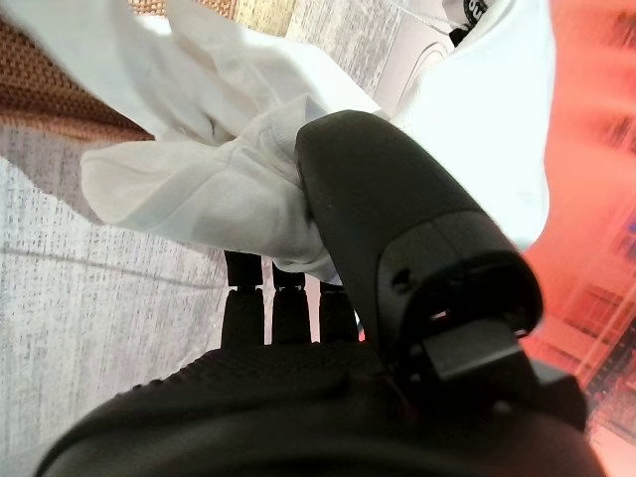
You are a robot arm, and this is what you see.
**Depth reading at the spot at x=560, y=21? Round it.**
~2.0 metres.

